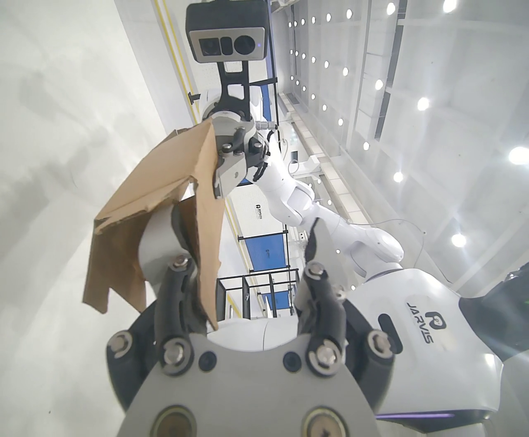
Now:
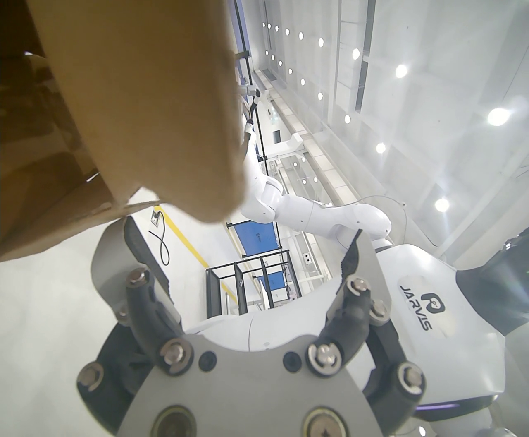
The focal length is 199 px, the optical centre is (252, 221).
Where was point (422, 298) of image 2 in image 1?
[426, 315]
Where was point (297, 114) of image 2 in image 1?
[316, 137]
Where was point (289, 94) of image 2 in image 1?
[310, 117]
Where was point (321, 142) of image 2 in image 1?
[338, 166]
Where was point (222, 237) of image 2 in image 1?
[232, 249]
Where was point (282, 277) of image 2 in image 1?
[287, 298]
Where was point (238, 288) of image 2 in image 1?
[244, 302]
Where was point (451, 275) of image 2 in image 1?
[455, 300]
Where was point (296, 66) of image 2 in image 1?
[319, 92]
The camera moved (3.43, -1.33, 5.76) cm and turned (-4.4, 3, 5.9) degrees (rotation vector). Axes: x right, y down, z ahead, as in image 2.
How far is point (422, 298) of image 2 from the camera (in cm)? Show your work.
In image 1: (426, 315)
Lens distortion: too large to triangulate
Depth by eye ≈ 29.7 cm
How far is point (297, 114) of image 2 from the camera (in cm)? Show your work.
In image 1: (316, 137)
Lens distortion: small
With the camera's turn undone = (316, 137) rotated by (4.4, -3, -5.9) degrees = (297, 114)
Disparity in x = 297 - 297 = 0 px, too small to triangulate
Depth by eye ≈ 642.8 cm
